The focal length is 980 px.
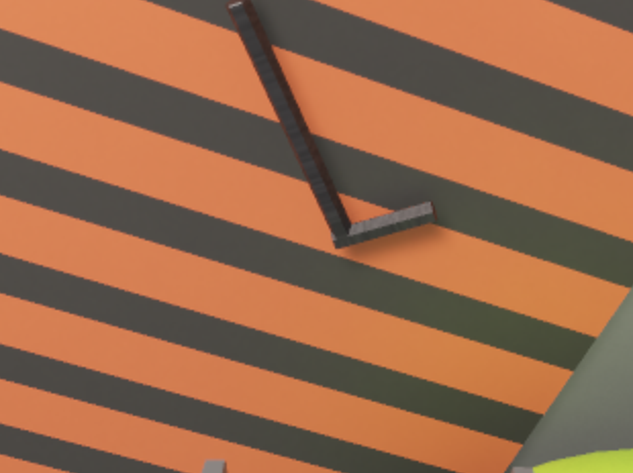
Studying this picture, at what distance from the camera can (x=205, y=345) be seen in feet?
0.75

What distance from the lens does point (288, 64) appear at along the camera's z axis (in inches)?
7.32

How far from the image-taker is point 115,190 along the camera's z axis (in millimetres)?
205

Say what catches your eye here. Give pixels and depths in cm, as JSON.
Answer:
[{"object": "hex key", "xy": [307, 143], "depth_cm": 19.1}]

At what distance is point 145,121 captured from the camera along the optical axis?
195 millimetres

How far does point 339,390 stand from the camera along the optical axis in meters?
0.24
